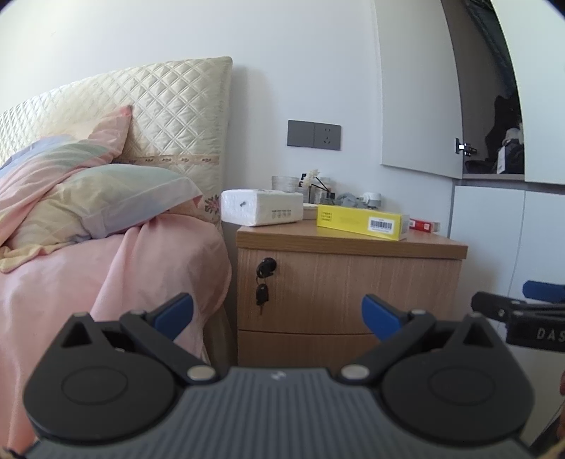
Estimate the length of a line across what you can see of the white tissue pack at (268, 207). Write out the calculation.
Physical span ≈ 15.5 cm
Endpoints: (220, 207), (302, 207)
Span in pixels = 302 − 220 = 82 px
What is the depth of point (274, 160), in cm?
79.6
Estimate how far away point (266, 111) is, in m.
0.766
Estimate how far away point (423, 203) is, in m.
0.832
